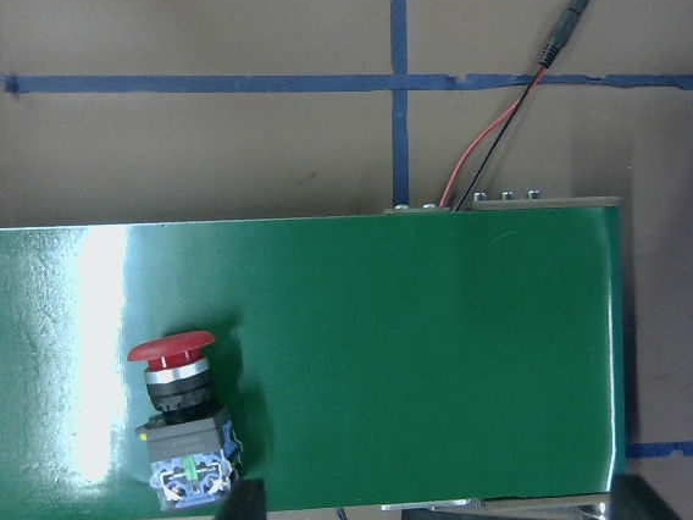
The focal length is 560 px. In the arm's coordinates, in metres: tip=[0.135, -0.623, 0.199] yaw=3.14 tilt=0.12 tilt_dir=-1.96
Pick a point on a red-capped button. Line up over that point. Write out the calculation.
Red-capped button: pixel (172, 352)
Spot straight below the gripper: (406, 402)
Gap right in the image ≈ -0.114 m
Gap up in the image ≈ 0.031 m
Image right, in the arm's axes = (cos(yaw), sin(yaw)) = (cos(3.14), sin(3.14)) = (-1.000, 0.002)
Image up, in the arm's axes = (-sin(yaw), cos(yaw)) = (-0.002, -1.000)
Move = gap right * image right + gap up * image up = -0.114 * (-1.000, 0.002) + 0.031 * (-0.002, -1.000) = (0.114, -0.031) m
Target = tip + move = (0.135, -0.623) + (0.114, -0.031) = (0.249, -0.654) m
Distance to move = sqrt(0.114^2 + (-0.031)^2) = 0.118 m
Lined up to begin with (within 0.02 m)? 0.118 >= 0.02, so no
